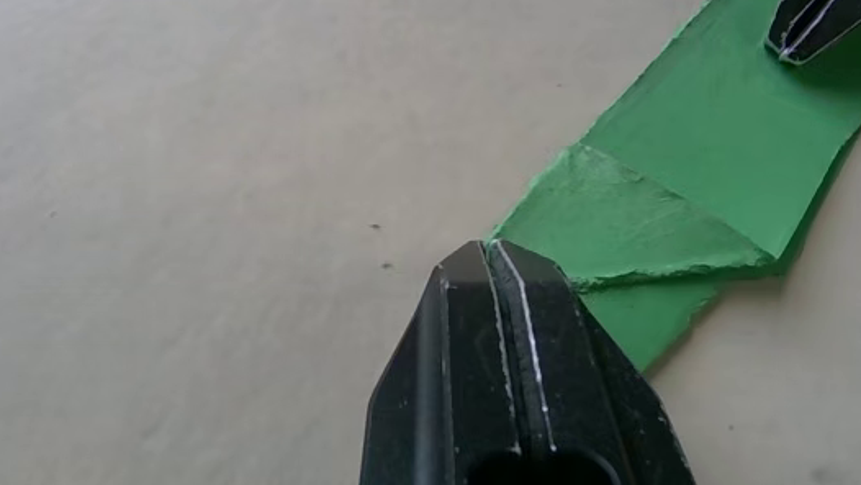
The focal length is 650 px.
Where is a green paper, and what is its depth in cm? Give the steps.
Position in the image: (689, 192)
Edges: (664, 51), (819, 197)
Size in the image = √((819 − 664)² + (197 − 51)²) = 213 px
True size ≈ 4.0 cm
Depth = focal length × true size ÷ size in the image = 650 × 4.0 ÷ 213 = 12.2 cm
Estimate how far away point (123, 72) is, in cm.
12.2
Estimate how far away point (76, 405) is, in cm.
9.7
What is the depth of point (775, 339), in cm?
10.8
